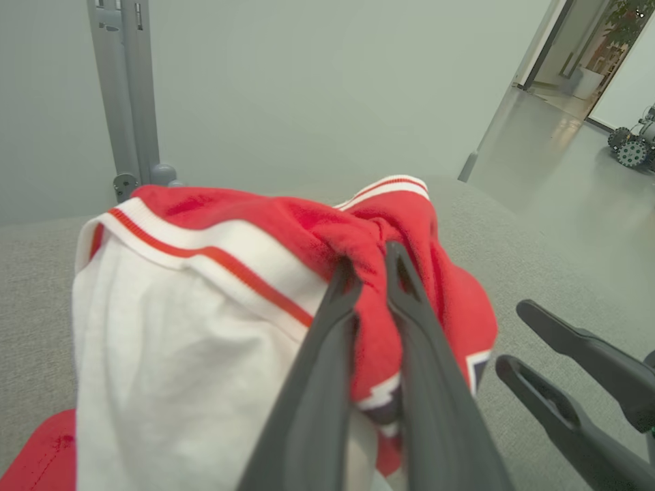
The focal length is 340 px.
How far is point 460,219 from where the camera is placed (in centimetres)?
49.3

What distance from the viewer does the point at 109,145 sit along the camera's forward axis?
1.868ft

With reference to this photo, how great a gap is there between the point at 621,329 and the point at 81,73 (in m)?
0.814

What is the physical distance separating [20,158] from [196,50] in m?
0.307

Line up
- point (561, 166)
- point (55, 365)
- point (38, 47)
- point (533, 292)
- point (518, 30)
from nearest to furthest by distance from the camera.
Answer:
point (55, 365) < point (533, 292) < point (38, 47) < point (518, 30) < point (561, 166)

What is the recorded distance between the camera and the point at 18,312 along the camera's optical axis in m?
0.247

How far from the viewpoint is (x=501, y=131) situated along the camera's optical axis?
233.5 cm

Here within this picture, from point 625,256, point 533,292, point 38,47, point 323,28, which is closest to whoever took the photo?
point 533,292

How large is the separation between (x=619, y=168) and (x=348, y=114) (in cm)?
272.5

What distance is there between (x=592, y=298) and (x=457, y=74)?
66.4cm

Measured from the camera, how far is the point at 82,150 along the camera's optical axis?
0.554 m

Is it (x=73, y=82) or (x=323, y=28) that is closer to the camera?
(x=73, y=82)

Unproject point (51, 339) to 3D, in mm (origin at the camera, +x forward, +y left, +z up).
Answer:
(237, 184, -63)

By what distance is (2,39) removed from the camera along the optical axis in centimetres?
42.0

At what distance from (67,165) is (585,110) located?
4451 millimetres

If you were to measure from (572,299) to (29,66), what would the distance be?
0.781 meters

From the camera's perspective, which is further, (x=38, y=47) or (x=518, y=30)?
(x=518, y=30)

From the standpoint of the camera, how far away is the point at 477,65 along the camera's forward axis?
0.840 meters

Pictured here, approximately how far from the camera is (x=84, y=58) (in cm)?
47.6

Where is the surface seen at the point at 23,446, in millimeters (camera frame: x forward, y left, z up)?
(190, 165, -109)

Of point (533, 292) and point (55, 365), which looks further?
point (533, 292)

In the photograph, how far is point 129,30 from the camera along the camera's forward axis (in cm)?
48.5

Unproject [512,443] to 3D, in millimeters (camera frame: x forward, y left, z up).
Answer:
(247, -144, -156)
